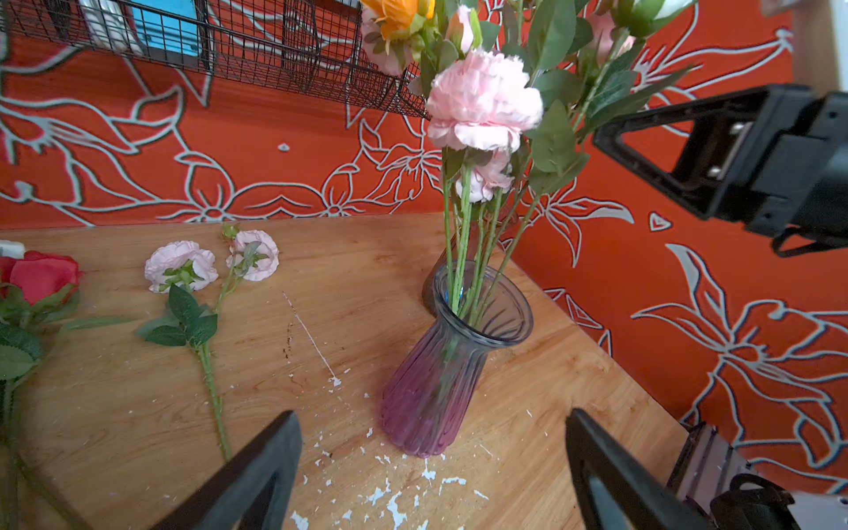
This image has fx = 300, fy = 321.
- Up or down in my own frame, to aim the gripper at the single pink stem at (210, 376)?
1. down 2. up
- 1.
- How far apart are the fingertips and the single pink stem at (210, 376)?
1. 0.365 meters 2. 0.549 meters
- 1.
